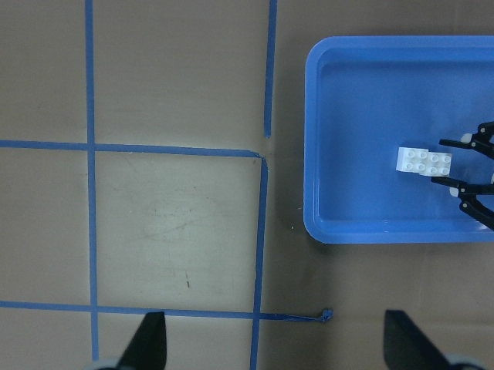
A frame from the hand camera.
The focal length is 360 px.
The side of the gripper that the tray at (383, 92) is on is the right.
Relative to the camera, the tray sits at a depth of 481 mm.
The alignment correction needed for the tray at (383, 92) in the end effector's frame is 165 mm to the right and 146 mm up.
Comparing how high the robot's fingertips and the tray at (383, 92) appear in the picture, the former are lower.
